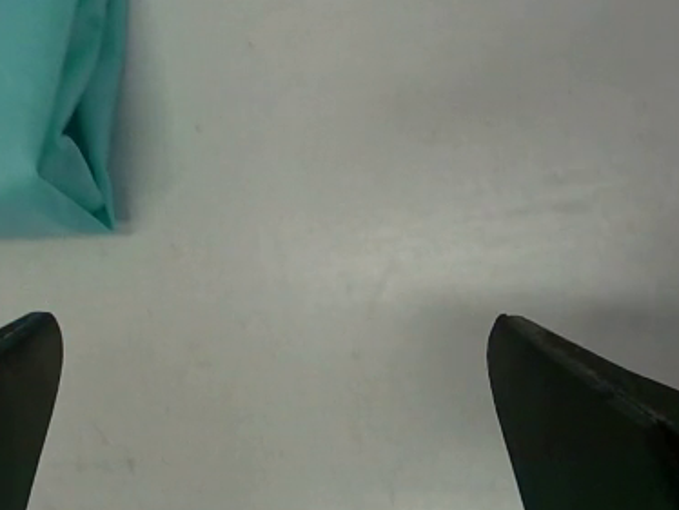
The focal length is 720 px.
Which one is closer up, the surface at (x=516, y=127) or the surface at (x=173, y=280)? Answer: surface at (x=516, y=127)
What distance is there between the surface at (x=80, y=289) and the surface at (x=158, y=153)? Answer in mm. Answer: 72
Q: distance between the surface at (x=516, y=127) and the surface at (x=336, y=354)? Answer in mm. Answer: 102
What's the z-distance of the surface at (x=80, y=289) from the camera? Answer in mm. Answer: 311
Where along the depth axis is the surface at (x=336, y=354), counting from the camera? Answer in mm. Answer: 266
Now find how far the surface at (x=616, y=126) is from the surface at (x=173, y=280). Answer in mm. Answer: 175
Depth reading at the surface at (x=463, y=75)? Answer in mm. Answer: 249
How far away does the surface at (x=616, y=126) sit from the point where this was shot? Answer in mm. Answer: 232
